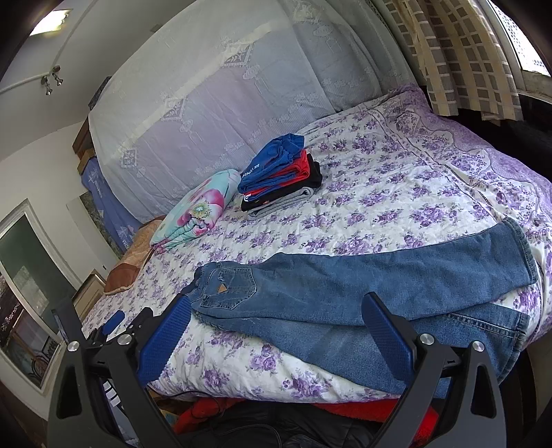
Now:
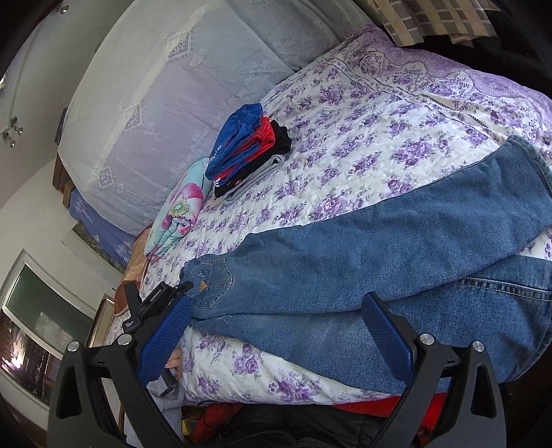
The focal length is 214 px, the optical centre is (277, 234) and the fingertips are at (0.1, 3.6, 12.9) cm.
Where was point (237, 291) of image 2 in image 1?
[262, 299]
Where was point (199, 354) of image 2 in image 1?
[210, 349]
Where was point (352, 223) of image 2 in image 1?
[373, 263]
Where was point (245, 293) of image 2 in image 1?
[271, 302]
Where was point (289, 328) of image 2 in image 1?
[311, 335]
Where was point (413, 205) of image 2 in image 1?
[422, 257]
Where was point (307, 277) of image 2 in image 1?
[332, 297]
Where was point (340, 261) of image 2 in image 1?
[361, 289]
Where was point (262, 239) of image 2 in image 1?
[292, 260]
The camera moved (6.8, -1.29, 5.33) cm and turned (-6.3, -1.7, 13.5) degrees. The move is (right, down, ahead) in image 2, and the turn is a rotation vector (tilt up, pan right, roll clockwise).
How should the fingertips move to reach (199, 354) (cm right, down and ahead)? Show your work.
Same point in image 1: (210, 349)
Lens distortion: too large to triangulate
Estimated depth ~ 29.6 cm
Right of the camera ~ -12.9 cm
Down from the camera ~ 19.8 cm
From the fingertips = (right, down, depth) - fingertips = (-12.9, 19.8, 29.6) - (0.1, 3.6, 12.9) = (-13.0, 16.2, 16.7) cm
Between the fingers? no
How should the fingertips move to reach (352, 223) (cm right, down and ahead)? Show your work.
Same point in image 1: (373, 263)
Lens distortion: too large to triangulate
Estimated depth ~ 24.9 cm
Right of the camera ~ 9.2 cm
Down from the camera ~ -1.4 cm
From the fingertips = (right, down, depth) - fingertips = (9.2, -1.4, 24.9) - (0.1, 3.6, 12.9) = (9.1, -5.0, 12.0) cm
Between the fingers? no
